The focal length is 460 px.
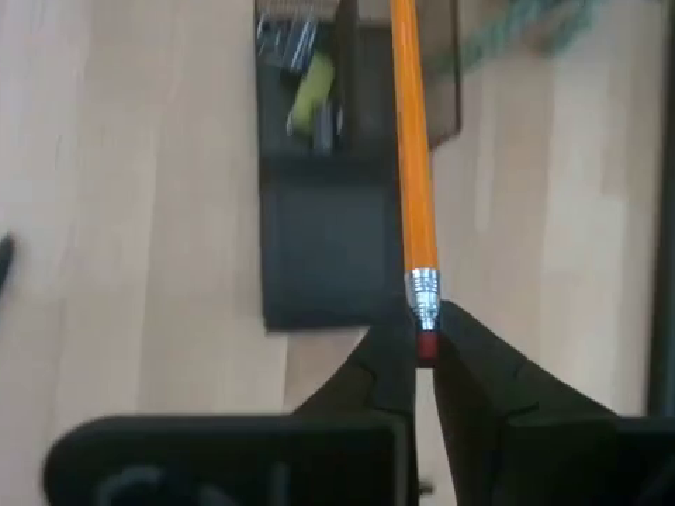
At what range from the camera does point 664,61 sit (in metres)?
0.352

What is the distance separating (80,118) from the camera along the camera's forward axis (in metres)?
0.295

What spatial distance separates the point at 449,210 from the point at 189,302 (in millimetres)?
189

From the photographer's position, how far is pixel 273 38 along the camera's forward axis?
30.3 centimetres

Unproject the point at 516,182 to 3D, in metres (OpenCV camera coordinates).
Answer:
(0.135, -0.053, 0.336)

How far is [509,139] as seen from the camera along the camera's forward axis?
0.335m

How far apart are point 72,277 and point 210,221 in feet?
0.293

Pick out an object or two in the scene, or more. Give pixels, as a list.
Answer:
- orange pencil (409, 155)

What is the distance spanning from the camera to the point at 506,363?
0.234ft

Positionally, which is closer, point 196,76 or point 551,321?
point 196,76

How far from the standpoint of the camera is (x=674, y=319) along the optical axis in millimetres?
343

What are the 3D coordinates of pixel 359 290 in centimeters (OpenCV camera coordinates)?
(1.5, 2.5, 31.5)

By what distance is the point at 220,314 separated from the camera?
12.03 inches

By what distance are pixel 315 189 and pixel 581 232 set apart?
20.8cm

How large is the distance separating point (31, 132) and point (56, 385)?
15.6cm

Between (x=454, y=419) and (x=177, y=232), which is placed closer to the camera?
(x=454, y=419)

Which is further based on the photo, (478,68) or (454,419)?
(478,68)

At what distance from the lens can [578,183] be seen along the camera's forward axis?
343 mm
